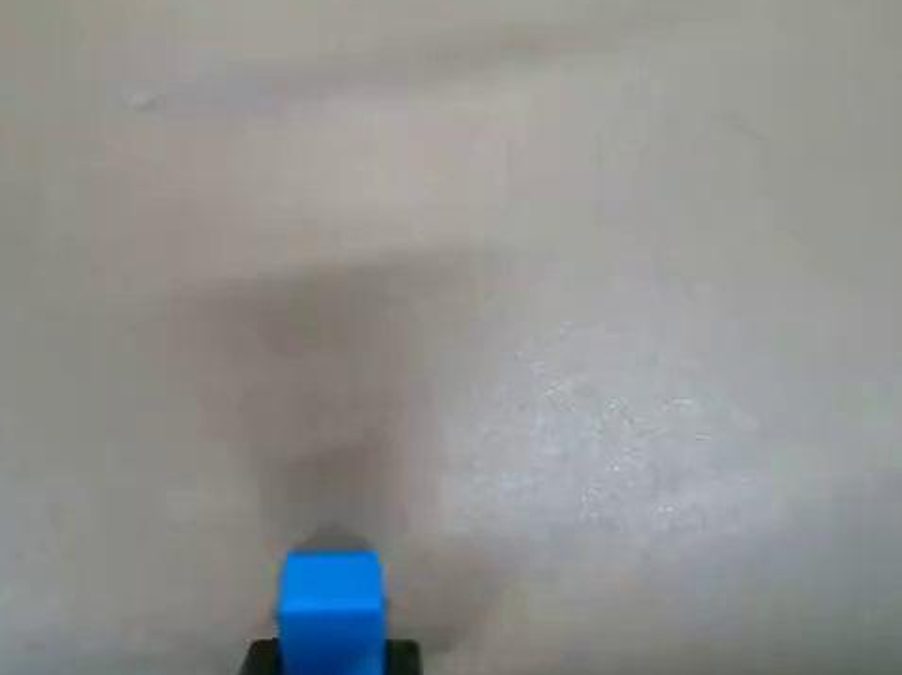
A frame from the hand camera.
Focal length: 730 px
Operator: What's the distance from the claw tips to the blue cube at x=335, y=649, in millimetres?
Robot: Roughly 19 millimetres.
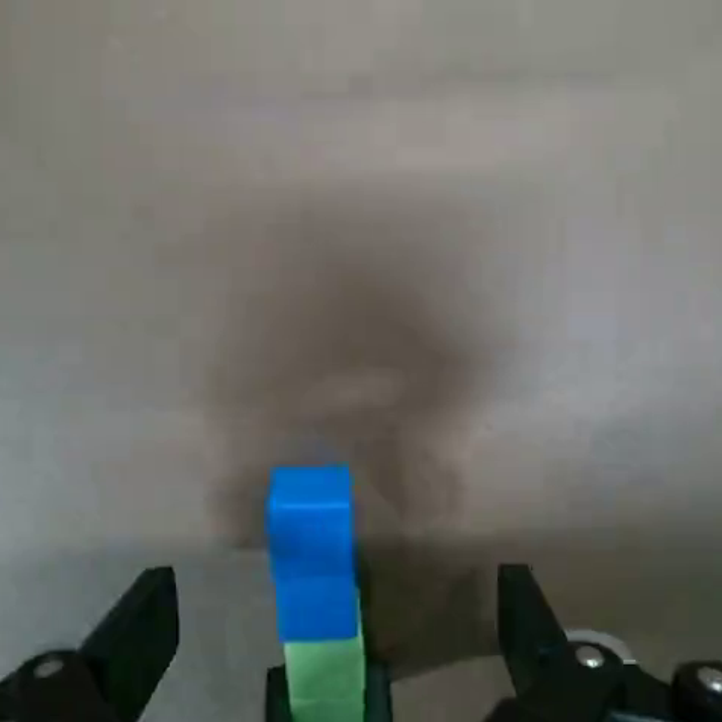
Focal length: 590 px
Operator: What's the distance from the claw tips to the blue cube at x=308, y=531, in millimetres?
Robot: Roughly 34 millimetres.
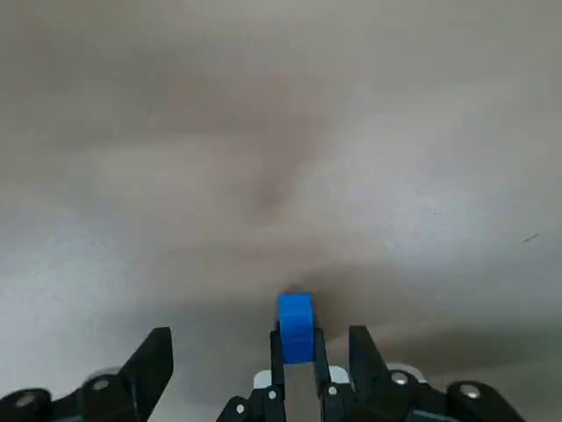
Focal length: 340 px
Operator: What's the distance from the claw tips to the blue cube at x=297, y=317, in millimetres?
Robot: Roughly 36 millimetres.
